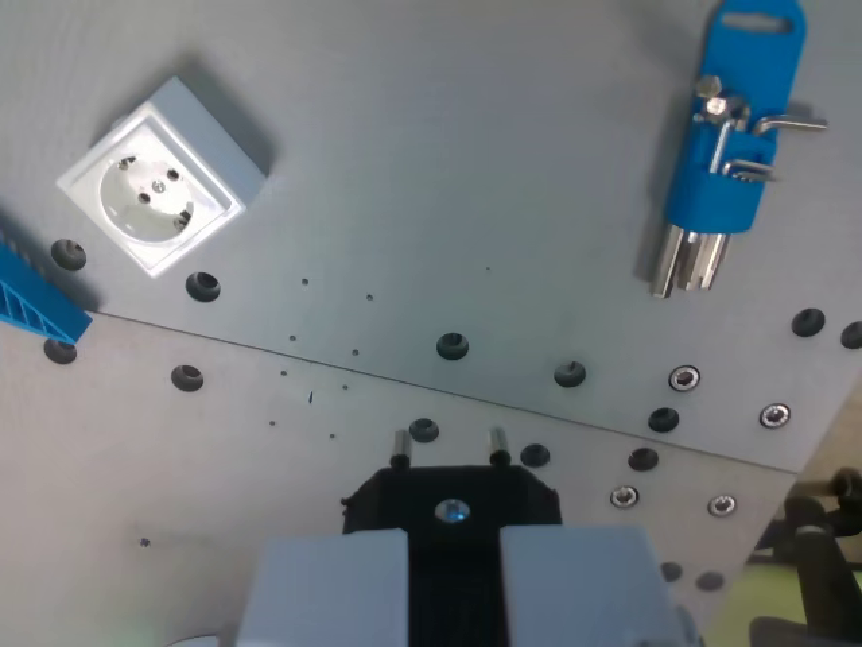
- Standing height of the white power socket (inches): 2
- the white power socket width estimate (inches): 3
